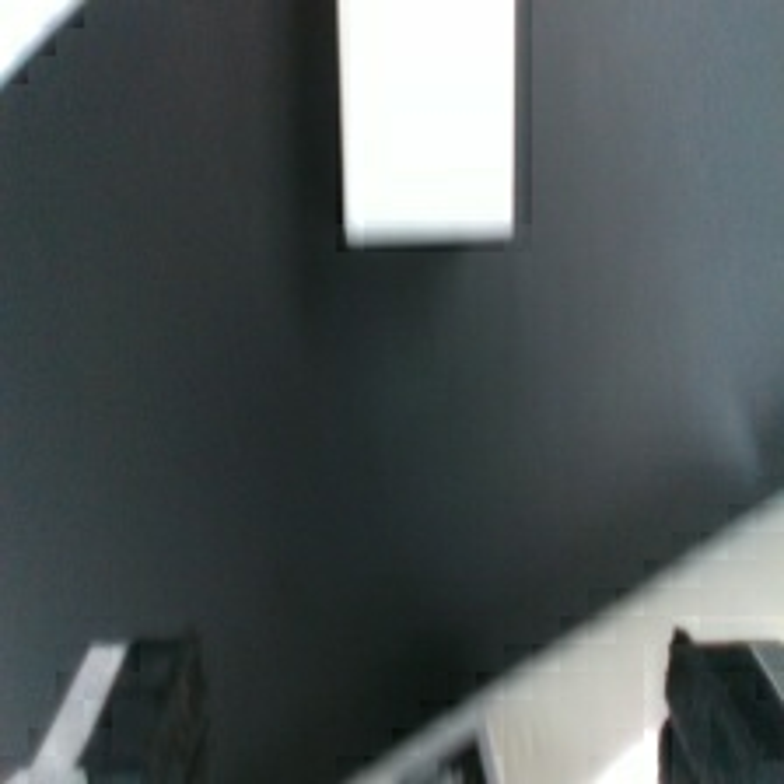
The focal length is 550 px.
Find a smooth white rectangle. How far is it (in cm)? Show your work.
Location: (404, 68)
Endpoints: (341, 122), (512, 122)
Size in the image = 512 − 341 = 171 px
Actual size ≈ 3.0 cm
Distance = focal length × actual size / size in the image = 550 × 3.0 / 171 = 9.6 cm
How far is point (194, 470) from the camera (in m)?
0.131
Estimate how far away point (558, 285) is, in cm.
13.2
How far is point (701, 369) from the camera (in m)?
0.137
